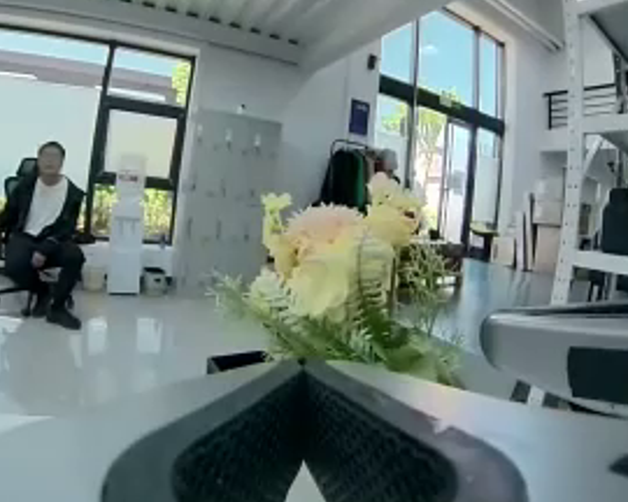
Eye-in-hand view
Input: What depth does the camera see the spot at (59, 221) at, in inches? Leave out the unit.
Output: 84.8
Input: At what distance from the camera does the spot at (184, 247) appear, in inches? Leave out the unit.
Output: 121.0
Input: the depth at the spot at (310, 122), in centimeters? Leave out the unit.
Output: 388.5
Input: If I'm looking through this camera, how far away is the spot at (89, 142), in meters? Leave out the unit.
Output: 3.061
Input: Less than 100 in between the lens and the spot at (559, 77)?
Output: nope
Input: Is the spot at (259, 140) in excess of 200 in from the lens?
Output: nope
